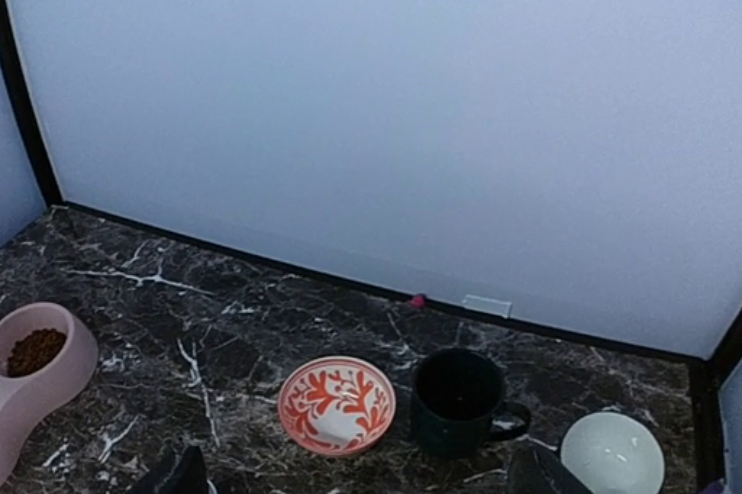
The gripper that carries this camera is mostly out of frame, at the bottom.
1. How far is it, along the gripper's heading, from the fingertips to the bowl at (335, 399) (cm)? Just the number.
31.5
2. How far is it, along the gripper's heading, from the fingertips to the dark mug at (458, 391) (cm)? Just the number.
30.3
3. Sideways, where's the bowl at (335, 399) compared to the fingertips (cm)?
2.3 to the left
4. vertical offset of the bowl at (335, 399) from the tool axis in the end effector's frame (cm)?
30.0 down
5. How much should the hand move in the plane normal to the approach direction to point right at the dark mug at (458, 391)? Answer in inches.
4.1 to the right, 11.0 down
